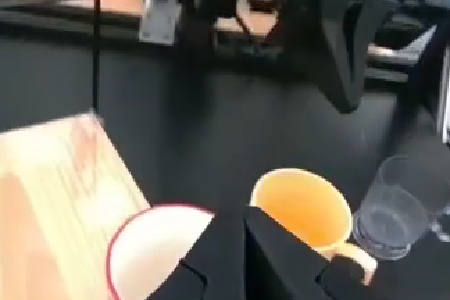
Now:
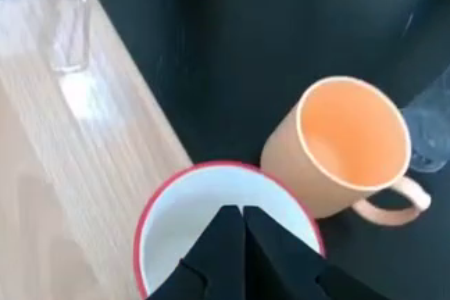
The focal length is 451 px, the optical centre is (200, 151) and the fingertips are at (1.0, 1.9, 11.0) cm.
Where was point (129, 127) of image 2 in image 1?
[120, 214]
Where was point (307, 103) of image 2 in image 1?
[262, 188]
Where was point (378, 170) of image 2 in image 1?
[328, 239]
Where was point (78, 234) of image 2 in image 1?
[72, 295]
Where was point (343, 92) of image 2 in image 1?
[293, 180]
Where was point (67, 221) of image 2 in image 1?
[64, 285]
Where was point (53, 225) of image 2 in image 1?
[52, 288]
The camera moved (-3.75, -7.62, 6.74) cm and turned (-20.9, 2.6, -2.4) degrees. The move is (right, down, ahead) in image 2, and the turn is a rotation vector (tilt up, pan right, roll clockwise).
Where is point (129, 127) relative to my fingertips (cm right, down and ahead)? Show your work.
Same point in image 1: (120, 214)
Lens distortion: small
With the camera's turn undone = (120, 214) rotated by (20.9, -2.6, 2.4) degrees = (98, 43)
Shift in y = 43 − 127 = -84 px
Pixels from centre = 43 − 151 = -108 px
Depth = (focal length × move down − pixels from centre × move ahead) ÷ shift = (451 × (-7.62) − (-108) × 6.74) ÷ (-84) = (-3436.62 − (-727.92)) ÷ (-84) = -2708.7 ÷ (-84) = 32.2 cm
Right of the camera = (x − centre x) × depth ÷ focal length = (129 − 200) × 32.2 ÷ 451 = -5.1 cm
Down from the camera = (y − centre y) × depth ÷ focal length = (127 − 151) × 32.2 ÷ 451 = -1.7 cm
From the fingertips = (right, down, depth) − fingertips = (-5.1, -1.7, 32.2) − (1.0, 1.9, 11.0) = (-6.1, -3.6, 21.2) cm
Would closing now pinch that exact spot? no
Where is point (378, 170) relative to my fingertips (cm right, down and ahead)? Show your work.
Same point in image 1: (328, 239)
Lens distortion: small
With the camera's turn undone = (328, 239) rotated by (20.9, -2.6, 2.4) degrees = (305, 77)
Shift in y = 77 − 170 = -93 px
Pixels from centre = 77 − 151 = -74 px
Depth = (focal length × move down − pixels from centre × move ahead) ÷ shift = (451 × (-7.62) − (-74) × 6.74) ÷ (-93) = (-3436.62 − (-498.76)) ÷ (-93) = -2937.86 ÷ (-93) = 31.6 cm
Right of the camera = (x − centre x) × depth ÷ focal length = (378 − 200) × 31.6 ÷ 451 = 12.5 cm
Down from the camera = (y − centre y) × depth ÷ focal length = (170 − 151) × 31.6 ÷ 451 = 1.3 cm
From the fingertips = (right, down, depth) − fingertips = (12.5, 1.3, 31.6) − (1.0, 1.9, 11.0) = (11.5, -0.6, 20.6) cm
Would closing now pinch that exact spot? no
